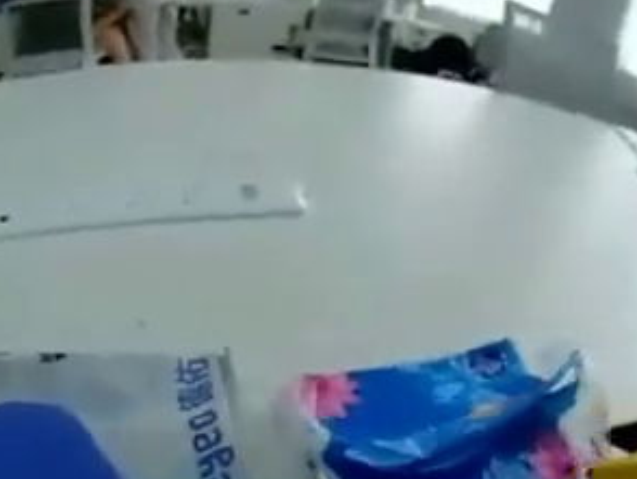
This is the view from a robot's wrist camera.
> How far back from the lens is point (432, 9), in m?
3.279 meters or so.
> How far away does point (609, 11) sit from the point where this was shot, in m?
It's about 2.050 meters away.
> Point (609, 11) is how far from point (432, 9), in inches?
roughly 59.7 inches
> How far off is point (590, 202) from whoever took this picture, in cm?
Its depth is about 48.2 centimeters.
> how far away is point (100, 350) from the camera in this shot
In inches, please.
Around 8.2 inches.
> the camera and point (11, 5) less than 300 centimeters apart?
yep
